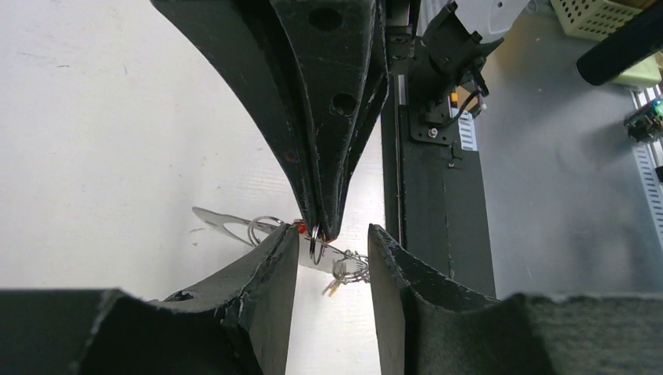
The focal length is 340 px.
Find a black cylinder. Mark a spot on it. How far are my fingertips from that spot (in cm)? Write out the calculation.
Where the fingertips would meet: at (332, 232), depth ≈ 14.9 cm
Black cylinder: at (634, 42), depth ≈ 57.1 cm
Forward = object depth − fingertip depth = 57.1 − 14.9 = 42.2 cm
Right of the fingertips ≈ 50.9 cm
Down from the fingertips ≈ -26.9 cm
Distance = √(forward² + right² + down²) = √(42.2² + 50.9² + (-26.9)²) = 71.4 cm
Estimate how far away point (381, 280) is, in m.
0.106
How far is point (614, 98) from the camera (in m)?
0.652
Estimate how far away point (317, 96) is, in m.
0.104
